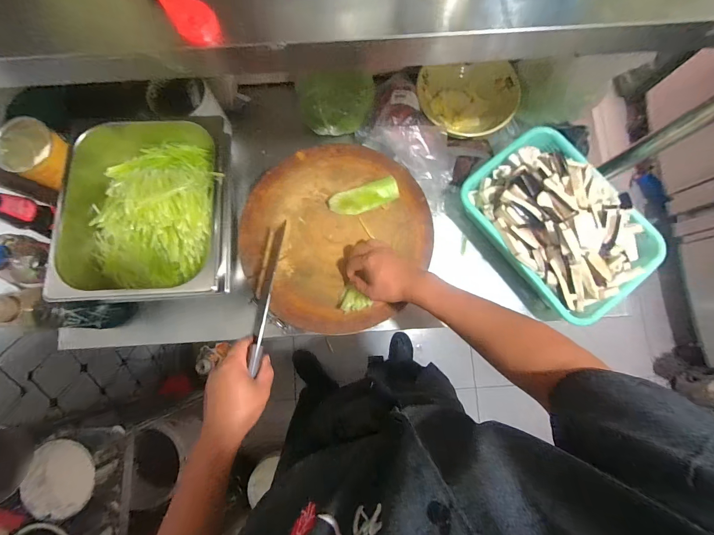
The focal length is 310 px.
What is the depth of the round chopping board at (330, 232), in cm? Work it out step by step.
Edge pixels: (238, 239), (434, 239)
True span ≈ 36.9 cm
Span in the image = 434 - 238 = 196 px
Depth = focal length · true span / span in the image = 310 · 36.9 / 196 = 58.4 cm
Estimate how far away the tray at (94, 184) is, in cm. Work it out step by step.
Edge pixels: (55, 212), (232, 212)
True span ≈ 32.1 cm
Span in the image = 232 - 55 = 177 px
Depth = focal length · true span / span in the image = 310 · 32.1 / 177 = 56.2 cm
